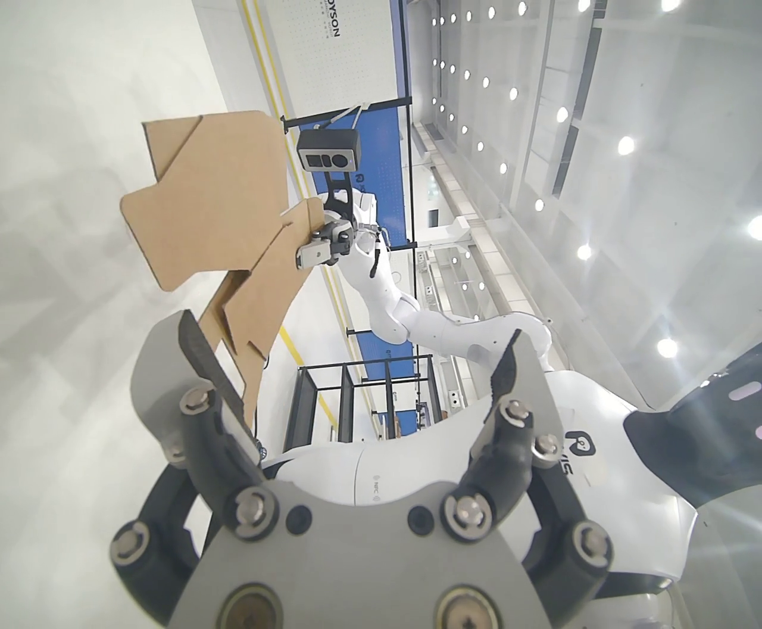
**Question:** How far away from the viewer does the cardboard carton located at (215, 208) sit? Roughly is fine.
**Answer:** Approx. 15 cm

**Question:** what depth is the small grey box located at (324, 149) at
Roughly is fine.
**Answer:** Approx. 30 cm

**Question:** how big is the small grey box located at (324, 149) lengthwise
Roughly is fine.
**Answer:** Approx. 7 cm

